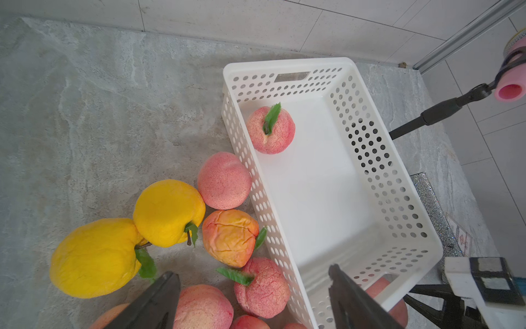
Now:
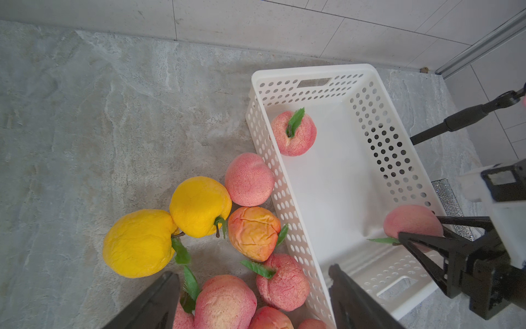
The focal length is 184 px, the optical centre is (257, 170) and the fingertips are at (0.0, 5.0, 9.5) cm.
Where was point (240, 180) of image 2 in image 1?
[213, 182]
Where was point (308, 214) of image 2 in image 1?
[286, 215]
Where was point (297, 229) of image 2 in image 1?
[276, 231]
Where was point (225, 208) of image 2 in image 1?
[197, 213]
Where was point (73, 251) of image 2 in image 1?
[20, 270]
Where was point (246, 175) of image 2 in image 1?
[218, 176]
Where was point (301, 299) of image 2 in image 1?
[281, 305]
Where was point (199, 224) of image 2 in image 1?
[165, 232]
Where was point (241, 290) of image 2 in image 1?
[215, 302]
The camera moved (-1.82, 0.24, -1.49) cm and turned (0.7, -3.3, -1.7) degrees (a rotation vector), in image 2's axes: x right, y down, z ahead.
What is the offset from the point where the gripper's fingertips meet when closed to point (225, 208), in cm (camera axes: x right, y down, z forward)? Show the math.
In image 1: (197, 213)
Lens distortion: small
Without the rotation = (197, 213) rotated by (-0.7, 3.3, 1.7) degrees = (207, 213)
Disparity in x = 207 - 225 = -18 px
Pixels from centre = 207 - 257 = -50 px
Depth = (focal length · move right - pixels from centre · move ahead) / disparity = (184 · (-1.82) - (-50) · (-1.49)) / (-18) = (-334.88 - 74.5) / (-18) = -409.38 / (-18) = 22.7 cm
Right of the camera ≈ -3.8 cm
Down from the camera ≈ 4.4 cm
From the fingertips = (right, down, depth) - fingertips = (-3.8, 4.4, 22.7) - (0.0, 5.0, 9.5) = (-3.8, -0.6, 13.2) cm
If I closed now, would that point be between the fingertips? no
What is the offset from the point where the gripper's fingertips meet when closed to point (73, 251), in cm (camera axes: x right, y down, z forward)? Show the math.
In image 1: (20, 270)
Lens distortion: small
Without the rotation = (20, 270) rotated by (-0.7, 3.3, 1.7) degrees = (42, 259)
Disparity in x = 42 - 73 = -31 px
Pixels from centre = 42 - 257 = -215 px
Depth = (focal length · move right - pixels from centre · move ahead) / disparity = (184 · (-1.82) - (-215) · (-1.49)) / (-31) = (-334.88 - 320.35) / (-31) = -655.23 / (-31) = 21.1 cm
Right of the camera ≈ -21.2 cm
Down from the camera ≈ 8.7 cm
From the fingertips = (right, down, depth) - fingertips = (-21.2, 8.7, 21.1) - (0.0, 5.0, 9.5) = (-21.2, 3.7, 11.6) cm
If I closed now, would that point be between the fingertips? no
